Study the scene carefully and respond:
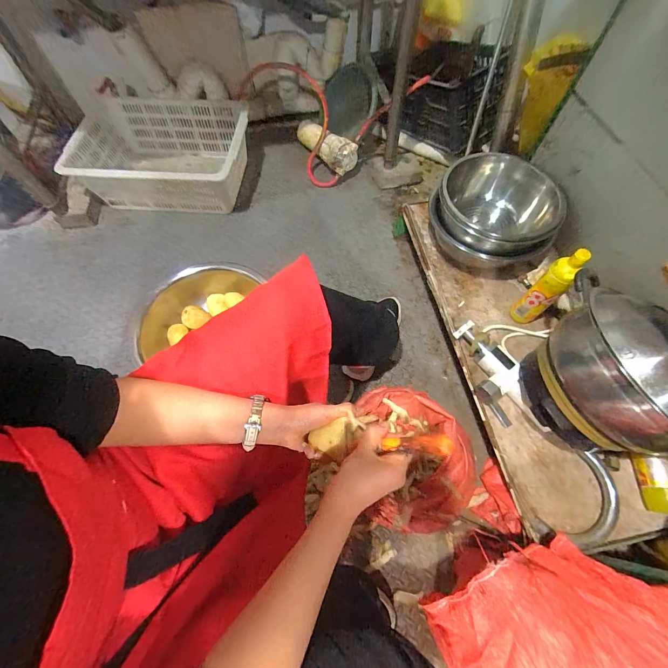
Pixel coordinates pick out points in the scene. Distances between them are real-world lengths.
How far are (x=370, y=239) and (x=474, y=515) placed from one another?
844mm

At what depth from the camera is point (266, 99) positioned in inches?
51.10

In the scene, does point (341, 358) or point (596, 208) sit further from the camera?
point (596, 208)

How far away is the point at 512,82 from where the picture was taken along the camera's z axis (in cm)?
101.5

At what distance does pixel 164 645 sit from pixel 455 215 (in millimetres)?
887

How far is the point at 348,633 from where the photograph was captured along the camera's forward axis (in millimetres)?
320

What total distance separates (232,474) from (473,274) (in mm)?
744

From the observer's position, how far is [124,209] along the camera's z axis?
112.3 cm

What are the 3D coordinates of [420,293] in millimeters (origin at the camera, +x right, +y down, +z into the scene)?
(269, -127, 986)

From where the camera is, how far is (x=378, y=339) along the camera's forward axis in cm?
71.2

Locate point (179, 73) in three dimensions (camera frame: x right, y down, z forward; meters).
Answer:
(-0.541, -0.913, 1.110)

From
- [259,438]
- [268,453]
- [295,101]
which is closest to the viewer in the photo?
[259,438]

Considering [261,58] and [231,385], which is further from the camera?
[261,58]

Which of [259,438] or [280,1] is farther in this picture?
[280,1]

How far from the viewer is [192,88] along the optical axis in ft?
3.83

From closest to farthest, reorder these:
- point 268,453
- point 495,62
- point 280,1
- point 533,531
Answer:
point 268,453
point 533,531
point 495,62
point 280,1

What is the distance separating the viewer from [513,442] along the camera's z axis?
26.06 inches

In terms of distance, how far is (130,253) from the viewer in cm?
102.7

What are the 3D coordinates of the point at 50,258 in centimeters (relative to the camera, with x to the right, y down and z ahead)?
(-93.4, -24.8, 104.7)

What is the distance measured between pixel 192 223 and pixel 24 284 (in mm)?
548

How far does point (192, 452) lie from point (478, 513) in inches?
24.58

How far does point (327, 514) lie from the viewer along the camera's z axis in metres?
0.35

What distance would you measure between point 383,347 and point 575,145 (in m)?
0.67
